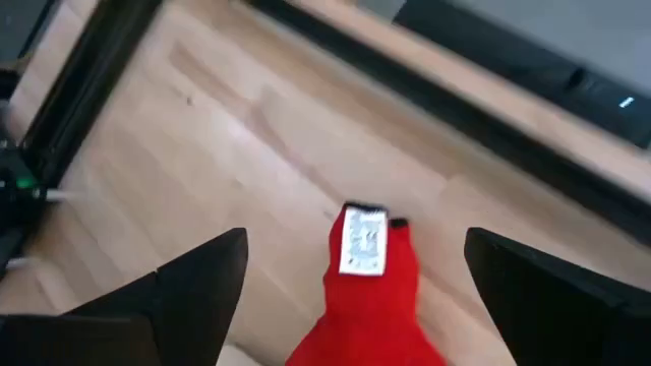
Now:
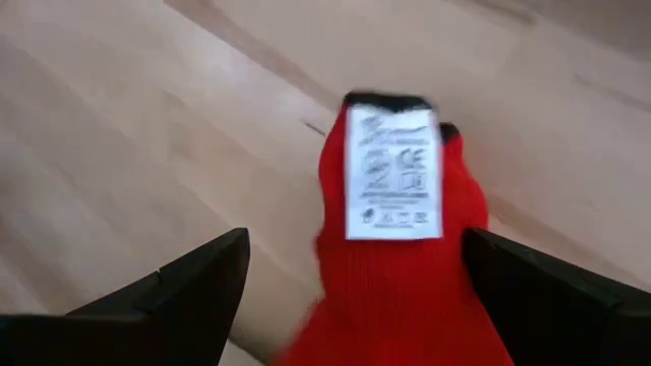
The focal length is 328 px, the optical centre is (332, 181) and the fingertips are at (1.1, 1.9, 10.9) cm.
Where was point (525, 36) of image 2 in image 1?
[446, 184]
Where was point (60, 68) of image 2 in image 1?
[158, 151]
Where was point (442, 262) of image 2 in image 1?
[386, 289]
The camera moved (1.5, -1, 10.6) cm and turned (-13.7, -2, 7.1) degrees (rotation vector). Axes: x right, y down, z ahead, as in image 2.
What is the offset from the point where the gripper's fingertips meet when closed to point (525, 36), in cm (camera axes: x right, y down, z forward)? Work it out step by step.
Match in image 1: (446, 184)
Lens distortion: small
With the camera's turn undone = (446, 184) rotated by (13.7, 2, -7.1) degrees = (457, 88)
Disparity in x = 457 - 525 = -68 px
Pixels from centre = 457 - 332 = 125 px
Depth = (focal length * move right - pixels from centre * move ahead) / disparity = (328 * 1.5 - 125 * 10.6) / (-68) = (492 - 1325) / (-68) = -833 / (-68) = 12.2 cm
Right of the camera = (x - centre x) * depth / focal length = (525 - 332) * 12.2 / 328 = 7.2 cm
Down from the camera = (y - centre y) * depth / focal length = (36 - 181) * 12.2 / 328 = -5.4 cm
From the fingertips = (right, down, depth) - fingertips = (7.2, -5.4, 12.2) - (1.1, 1.9, 10.9) = (6.1, -7.3, 1.3) cm
Between the fingers? no
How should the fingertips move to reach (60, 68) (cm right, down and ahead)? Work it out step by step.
Match in image 1: (158, 151)
Lens distortion: small
With the camera's turn undone = (158, 151) rotated by (13.7, 2, -7.1) degrees = (158, 92)
Disparity in x = 158 - 60 = 98 px
Pixels from centre = 158 - 332 = -174 px
Depth = (focal length * move right - pixels from centre * move ahead) / disparity = (328 * 1.5 - (-174) * 10.6) / 98 = (492 - (-1844.4)) / 98 = 2336.4 / 98 = 23.8 cm
Right of the camera: about -20.0 cm
Down from the camera: about -8.3 cm
From the fingertips = (right, down, depth) - fingertips = (-20.0, -8.3, 23.8) - (1.1, 1.9, 10.9) = (-21.1, -10.2, 12.9) cm
Between the fingers? no
